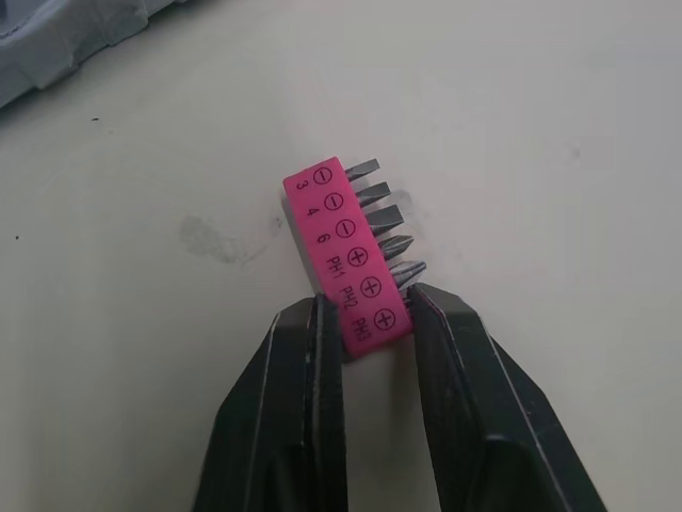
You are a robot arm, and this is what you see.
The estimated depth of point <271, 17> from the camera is 133 mm.
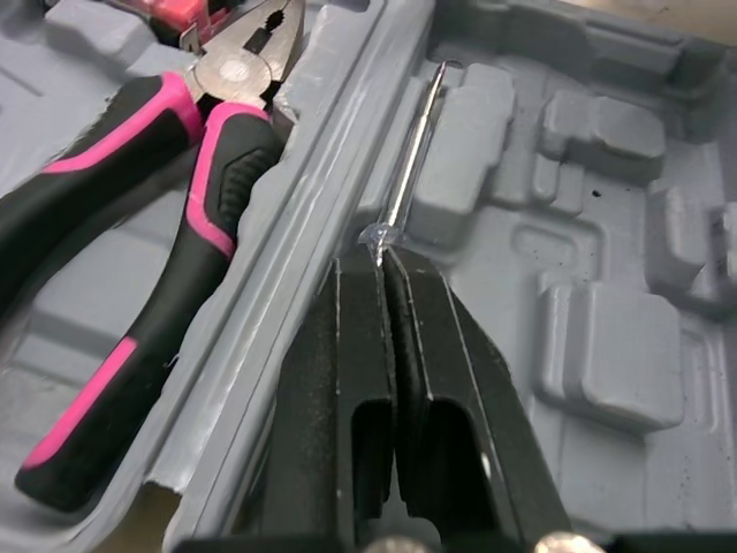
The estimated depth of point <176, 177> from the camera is 127 mm.
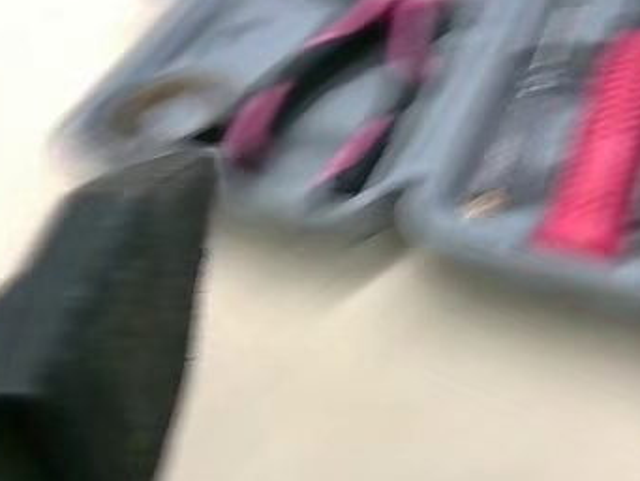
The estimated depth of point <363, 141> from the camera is 237 mm.
